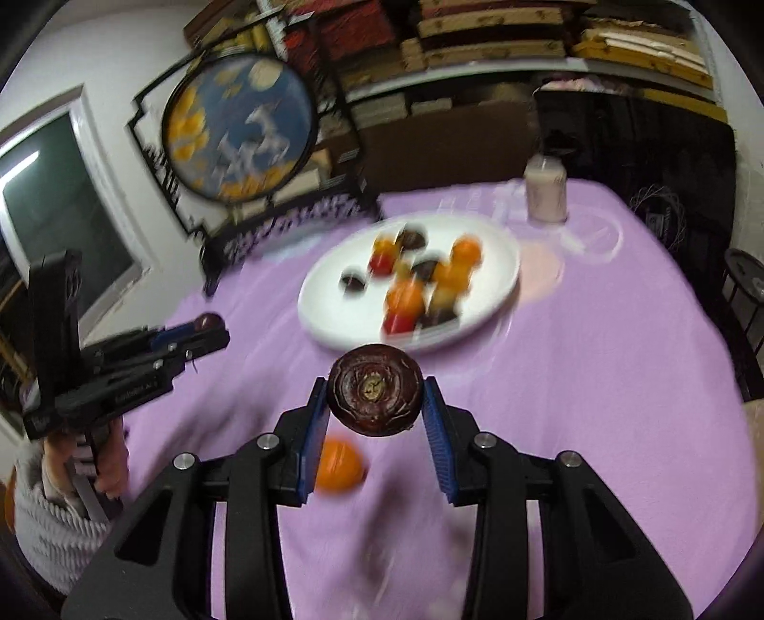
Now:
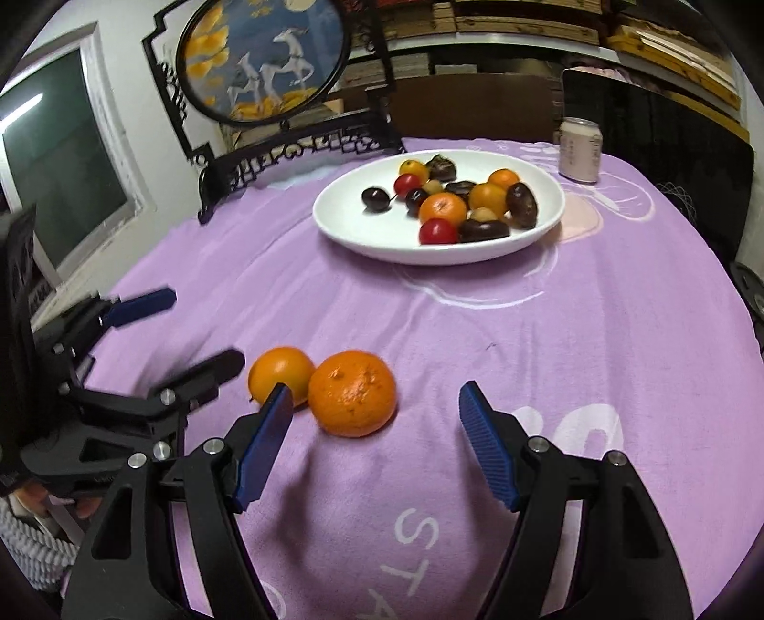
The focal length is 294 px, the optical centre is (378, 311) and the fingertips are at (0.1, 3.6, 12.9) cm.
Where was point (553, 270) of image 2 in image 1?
[506, 340]
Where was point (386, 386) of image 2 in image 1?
[353, 464]
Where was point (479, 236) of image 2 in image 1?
[438, 320]
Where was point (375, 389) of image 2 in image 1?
[344, 467]
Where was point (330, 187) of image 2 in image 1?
[313, 272]
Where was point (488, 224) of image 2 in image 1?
[447, 307]
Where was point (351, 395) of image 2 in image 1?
[330, 469]
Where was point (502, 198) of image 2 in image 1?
[460, 276]
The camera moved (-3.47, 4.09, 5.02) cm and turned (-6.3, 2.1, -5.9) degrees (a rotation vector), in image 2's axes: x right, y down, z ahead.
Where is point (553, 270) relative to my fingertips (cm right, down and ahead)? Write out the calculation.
Match in image 1: (506, 340)
Lens distortion: too large to triangulate
Depth by eye ≈ 20.1 cm
Right of the camera ≈ 13.9 cm
Down from the camera ≈ -3.2 cm
Offset = (right, down, depth) − fingertips = (13.9, -3.2, 20.1) − (0.1, 3.6, 12.9) = (13.8, -6.8, 7.2) cm
Is that point where the fingertips would close? no
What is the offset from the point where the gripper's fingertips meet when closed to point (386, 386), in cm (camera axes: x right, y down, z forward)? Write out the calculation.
Match in image 1: (353, 464)
Lens distortion: too large to triangulate
Depth by eye ≈ 13.6 cm
Right of the camera = (x − centre x) × depth ÷ focal length = (386 − 378) × 13.6 ÷ 294 = 0.4 cm
Down from the camera = (y − centre y) × depth ÷ focal length = (386 − 311) × 13.6 ÷ 294 = 3.5 cm
Offset = (right, down, depth) − fingertips = (0.4, 3.5, 13.6) − (0.1, 3.6, 12.9) = (0.3, -0.1, 0.7) cm
Is that point where the fingertips would close? maybe
